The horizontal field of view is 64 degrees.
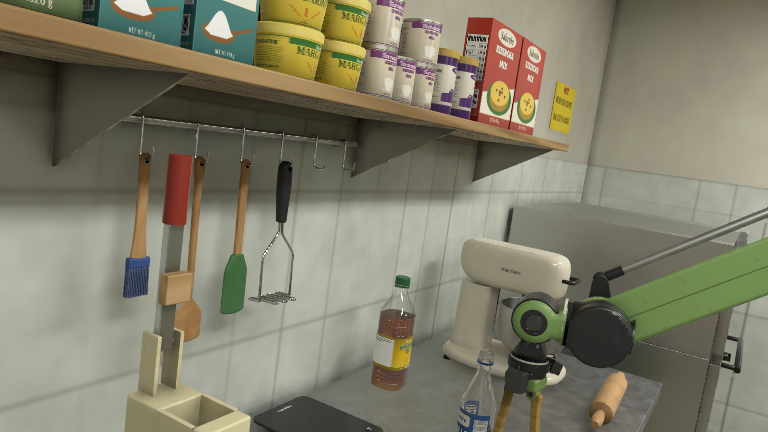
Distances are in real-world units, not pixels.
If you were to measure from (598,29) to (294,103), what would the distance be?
7.658 ft

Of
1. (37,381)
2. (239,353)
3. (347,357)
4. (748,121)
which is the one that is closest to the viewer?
(37,381)

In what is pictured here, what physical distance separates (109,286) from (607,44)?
9.542 ft

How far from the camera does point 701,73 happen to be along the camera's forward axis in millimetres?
2962

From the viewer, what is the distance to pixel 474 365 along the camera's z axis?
1.696m

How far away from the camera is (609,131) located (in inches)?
125.69

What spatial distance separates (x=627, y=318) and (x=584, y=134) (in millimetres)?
2302

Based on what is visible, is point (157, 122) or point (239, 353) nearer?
point (157, 122)

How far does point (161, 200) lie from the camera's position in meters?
0.978

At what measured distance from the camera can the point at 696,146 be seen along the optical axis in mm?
2984

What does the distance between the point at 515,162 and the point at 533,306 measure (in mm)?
1008

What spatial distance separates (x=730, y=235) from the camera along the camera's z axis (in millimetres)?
2337

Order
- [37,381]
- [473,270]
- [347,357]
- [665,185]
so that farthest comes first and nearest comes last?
[665,185] > [473,270] > [347,357] > [37,381]

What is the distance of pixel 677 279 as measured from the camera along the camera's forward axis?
3.162ft

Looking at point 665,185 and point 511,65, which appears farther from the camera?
point 665,185

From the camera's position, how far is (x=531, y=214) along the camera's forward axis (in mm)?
2304

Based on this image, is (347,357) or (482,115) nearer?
(482,115)

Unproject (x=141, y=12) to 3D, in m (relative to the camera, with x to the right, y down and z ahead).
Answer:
(-0.239, -0.201, 0.605)

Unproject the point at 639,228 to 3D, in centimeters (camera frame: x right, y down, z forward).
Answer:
(87.8, 4.3, 210.7)

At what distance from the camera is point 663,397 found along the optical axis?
6.839 feet

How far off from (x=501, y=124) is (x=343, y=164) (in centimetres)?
39.3

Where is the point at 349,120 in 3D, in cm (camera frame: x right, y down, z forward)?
(-7.7, -21.3, 137.1)

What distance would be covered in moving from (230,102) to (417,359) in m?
0.969
